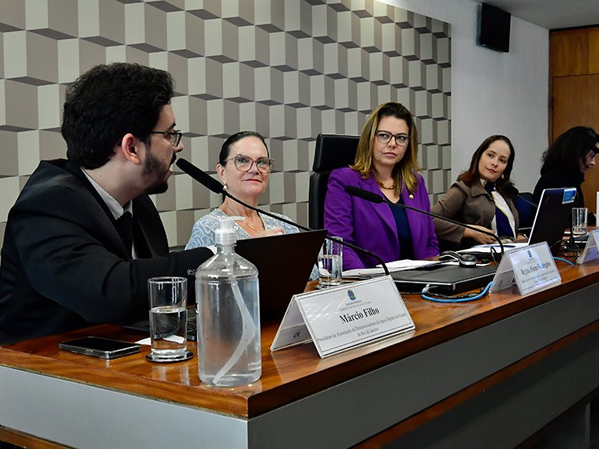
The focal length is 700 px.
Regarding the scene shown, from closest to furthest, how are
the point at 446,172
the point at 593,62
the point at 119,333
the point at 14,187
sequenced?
the point at 119,333, the point at 14,187, the point at 446,172, the point at 593,62

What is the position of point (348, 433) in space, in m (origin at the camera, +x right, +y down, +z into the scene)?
(0.08, 0.32, 1.07)

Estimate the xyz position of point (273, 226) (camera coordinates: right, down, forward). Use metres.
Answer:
(-0.10, 0.01, 2.67)

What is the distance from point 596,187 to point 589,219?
121 inches

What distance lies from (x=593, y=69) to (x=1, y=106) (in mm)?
5903

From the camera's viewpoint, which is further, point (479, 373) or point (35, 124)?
point (35, 124)

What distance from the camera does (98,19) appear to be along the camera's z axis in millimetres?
2785

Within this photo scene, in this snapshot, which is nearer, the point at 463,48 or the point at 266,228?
the point at 266,228

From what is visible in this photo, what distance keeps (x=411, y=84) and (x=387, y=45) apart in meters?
0.40

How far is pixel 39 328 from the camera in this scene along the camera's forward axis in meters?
1.41

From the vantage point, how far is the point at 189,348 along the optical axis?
3.80 feet

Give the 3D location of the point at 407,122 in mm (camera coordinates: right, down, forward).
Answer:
(445, -422, 2884)

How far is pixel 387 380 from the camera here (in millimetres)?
1162

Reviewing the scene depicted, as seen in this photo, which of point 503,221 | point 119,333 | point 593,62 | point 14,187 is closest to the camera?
point 119,333

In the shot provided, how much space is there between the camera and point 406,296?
65.4 inches

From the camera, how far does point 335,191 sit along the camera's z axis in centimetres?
280

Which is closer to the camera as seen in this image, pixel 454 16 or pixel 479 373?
pixel 479 373

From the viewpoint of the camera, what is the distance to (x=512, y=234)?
12.6ft

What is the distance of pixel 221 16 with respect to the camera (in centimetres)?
336

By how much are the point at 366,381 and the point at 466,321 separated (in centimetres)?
36

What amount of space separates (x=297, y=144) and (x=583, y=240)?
171 centimetres

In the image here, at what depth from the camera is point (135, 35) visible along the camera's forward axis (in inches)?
116

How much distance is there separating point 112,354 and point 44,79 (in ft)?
5.87
